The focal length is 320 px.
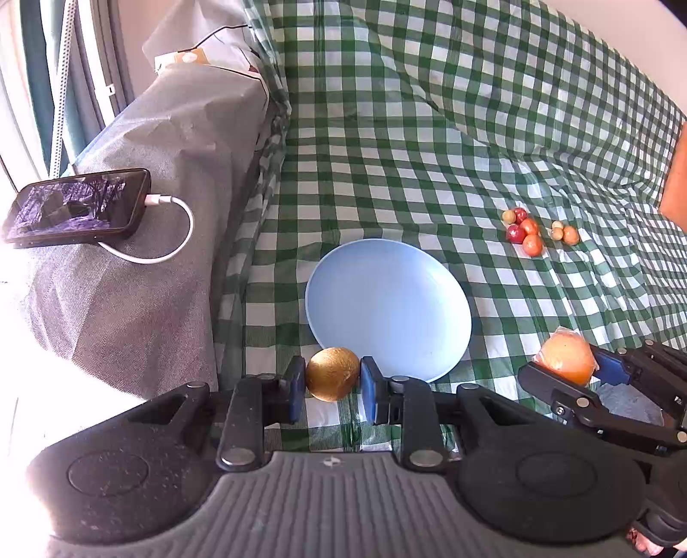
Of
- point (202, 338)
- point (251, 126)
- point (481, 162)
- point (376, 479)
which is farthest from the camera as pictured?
point (481, 162)

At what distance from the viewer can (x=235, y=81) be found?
0.399 metres

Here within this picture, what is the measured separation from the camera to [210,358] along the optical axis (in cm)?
25.3

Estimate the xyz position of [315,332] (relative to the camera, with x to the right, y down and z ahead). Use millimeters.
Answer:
(-19, 46, 322)

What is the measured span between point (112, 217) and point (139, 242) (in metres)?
0.031

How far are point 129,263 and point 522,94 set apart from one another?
2.690ft

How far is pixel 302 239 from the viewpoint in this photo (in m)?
0.426

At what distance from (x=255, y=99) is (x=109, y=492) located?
0.507m

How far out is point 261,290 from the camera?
0.369 meters

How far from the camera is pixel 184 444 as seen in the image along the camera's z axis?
0.060 metres

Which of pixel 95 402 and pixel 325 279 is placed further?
pixel 325 279

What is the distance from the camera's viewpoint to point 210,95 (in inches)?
13.96

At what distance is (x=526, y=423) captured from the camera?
72 mm

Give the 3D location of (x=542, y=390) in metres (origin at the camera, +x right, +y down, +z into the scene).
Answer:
(0.113, 0.057, 0.141)

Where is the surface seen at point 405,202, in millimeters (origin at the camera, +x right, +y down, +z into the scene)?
(116, -137, 503)

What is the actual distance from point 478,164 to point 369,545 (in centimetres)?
68.8

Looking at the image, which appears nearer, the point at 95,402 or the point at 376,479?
the point at 376,479

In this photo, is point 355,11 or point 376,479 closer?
point 376,479

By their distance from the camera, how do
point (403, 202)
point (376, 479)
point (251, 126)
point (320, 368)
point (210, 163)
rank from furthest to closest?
point (403, 202) → point (251, 126) → point (210, 163) → point (320, 368) → point (376, 479)

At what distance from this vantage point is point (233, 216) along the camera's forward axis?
391 mm

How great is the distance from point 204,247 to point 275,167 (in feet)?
0.811

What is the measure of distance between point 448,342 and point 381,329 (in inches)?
3.16

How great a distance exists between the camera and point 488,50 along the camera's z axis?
0.501 m
